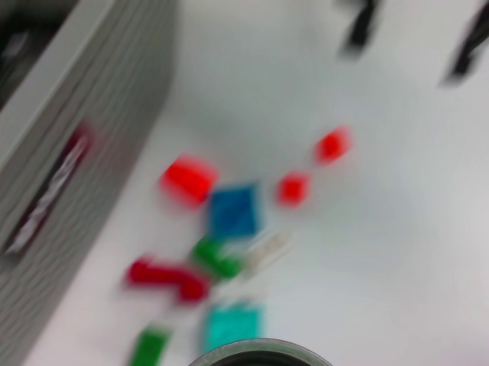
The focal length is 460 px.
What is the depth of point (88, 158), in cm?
21.4
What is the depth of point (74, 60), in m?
0.151
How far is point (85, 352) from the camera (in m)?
0.264
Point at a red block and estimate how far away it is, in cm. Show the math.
Position in the image: (294, 184)
Endpoints: (278, 187), (308, 189)
Apparent size = √((308 - 278)² + (189 - 187)²) = 30 px
Physical size ≈ 2.1 cm
Distance = focal length × physical size / apparent size = 460 × 2.1 / 30 = 32.2 cm
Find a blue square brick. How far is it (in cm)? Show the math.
Position in the image: (233, 220)
Endpoints: (230, 189), (234, 237)
Apparent size = √((234 - 230)² + (237 - 189)²) = 48 px
Physical size ≈ 3.2 cm
Distance = focal length × physical size / apparent size = 460 × 3.2 / 48 = 30.7 cm
